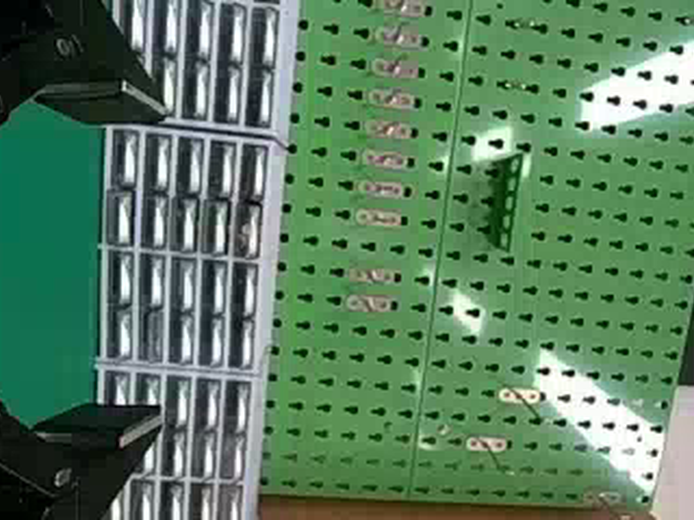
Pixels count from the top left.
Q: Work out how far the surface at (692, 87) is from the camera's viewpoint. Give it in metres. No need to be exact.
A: About 0.78 m from the camera.
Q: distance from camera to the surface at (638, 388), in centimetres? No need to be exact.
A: Roughly 85 cm.
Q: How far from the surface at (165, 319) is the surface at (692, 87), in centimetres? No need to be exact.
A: It comes to 95 cm.
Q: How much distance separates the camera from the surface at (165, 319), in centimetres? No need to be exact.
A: Somewhere near 66 cm.
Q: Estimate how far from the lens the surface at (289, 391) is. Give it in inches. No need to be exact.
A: The depth is 33 in.
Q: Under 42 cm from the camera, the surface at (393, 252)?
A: no
